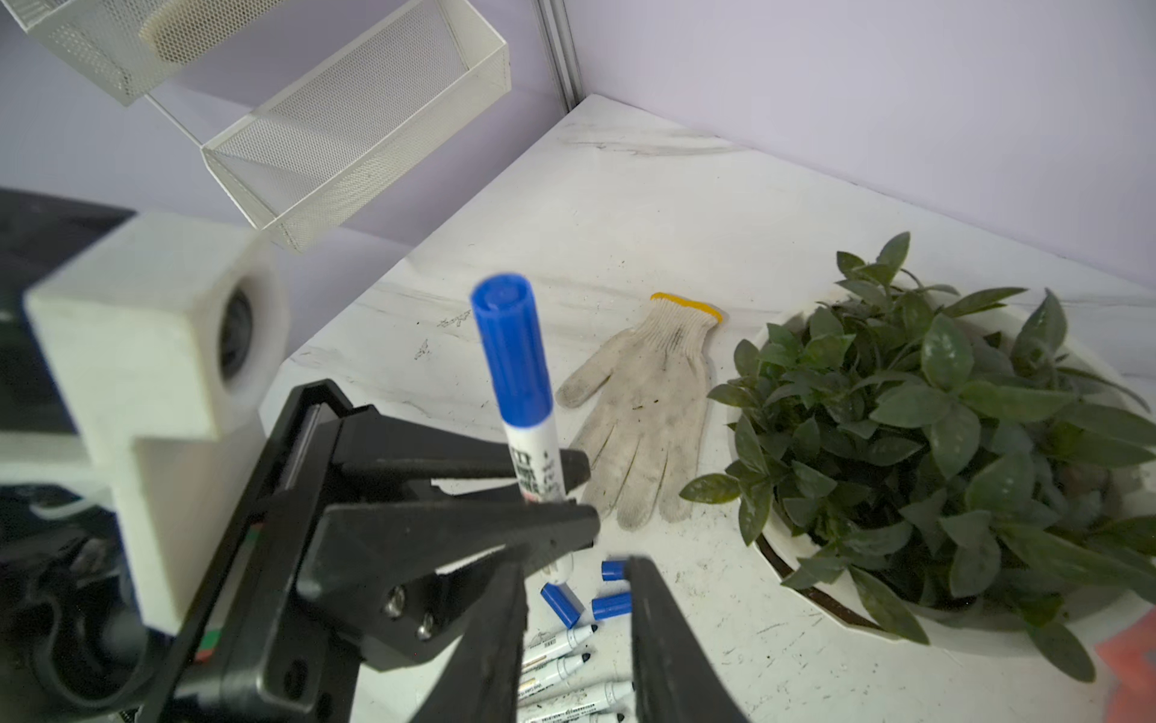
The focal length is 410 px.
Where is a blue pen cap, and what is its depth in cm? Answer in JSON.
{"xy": [503, 307], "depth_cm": 7.8}
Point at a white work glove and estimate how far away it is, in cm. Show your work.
Pixel: (640, 432)
Edges: (613, 508), (645, 319)
Size in pixels = sqrt((645 - 613)**2 + (508 - 319)**2) = 192 px
Real size ~ 17.8 cm
Distance from the camera = focal length * real size / size in pixels = 410 * 17.8 / 192 = 38.0 cm
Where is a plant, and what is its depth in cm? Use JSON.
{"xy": [997, 443], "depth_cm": 14.2}
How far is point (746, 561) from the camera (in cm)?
30.8
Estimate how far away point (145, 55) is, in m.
0.313
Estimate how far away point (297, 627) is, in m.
0.099
